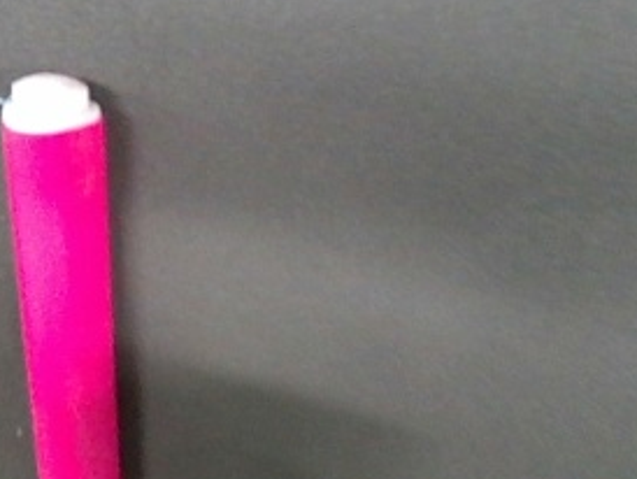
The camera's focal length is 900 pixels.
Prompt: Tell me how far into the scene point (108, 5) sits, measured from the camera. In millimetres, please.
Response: 137 millimetres

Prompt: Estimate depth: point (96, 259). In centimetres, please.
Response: 14.4 centimetres

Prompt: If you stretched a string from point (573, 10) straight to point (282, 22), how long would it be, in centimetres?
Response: 4.1 centimetres

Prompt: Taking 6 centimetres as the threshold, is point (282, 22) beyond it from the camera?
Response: Yes

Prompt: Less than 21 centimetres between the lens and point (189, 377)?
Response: Yes

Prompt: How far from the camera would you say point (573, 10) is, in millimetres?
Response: 135 millimetres

